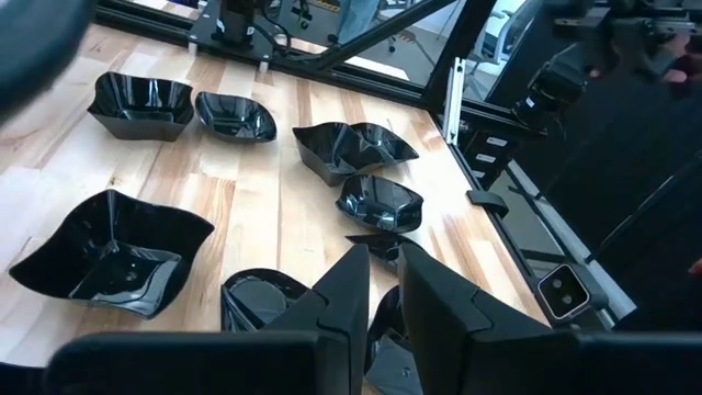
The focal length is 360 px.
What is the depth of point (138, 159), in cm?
34.1
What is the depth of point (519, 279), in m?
0.393
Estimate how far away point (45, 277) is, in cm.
21.1
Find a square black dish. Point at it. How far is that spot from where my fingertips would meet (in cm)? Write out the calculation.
Where the fingertips would meet: at (386, 263), depth ≈ 11.0 cm
Square black dish: at (113, 261), depth ≈ 25.6 cm
Ahead = object depth - fingertip depth = 25.6 - 11.0 = 14.6 cm
Right of the fingertips ≈ -18.5 cm
Down from the fingertips ≈ 2.5 cm
Straight-line distance = √(ahead² + right² + down²) = √(14.6² + (-18.5)² + 2.5²) = 23.7 cm
